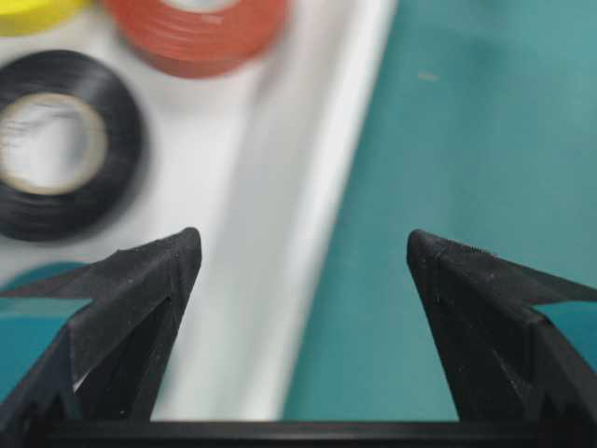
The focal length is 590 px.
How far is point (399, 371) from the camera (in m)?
0.227
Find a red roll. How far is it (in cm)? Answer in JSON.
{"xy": [185, 42], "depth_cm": 22.1}
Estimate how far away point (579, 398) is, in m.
0.087
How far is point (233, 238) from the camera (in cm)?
23.0
